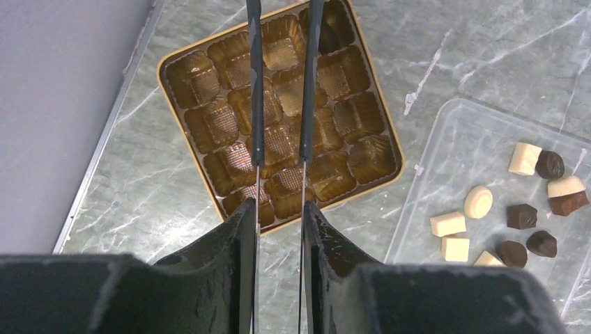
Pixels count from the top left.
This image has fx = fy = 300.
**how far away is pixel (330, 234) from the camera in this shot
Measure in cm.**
9.6

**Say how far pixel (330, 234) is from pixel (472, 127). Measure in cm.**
32.1

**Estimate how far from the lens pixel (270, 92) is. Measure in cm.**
30.5

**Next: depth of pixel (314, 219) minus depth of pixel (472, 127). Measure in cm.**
-23.5

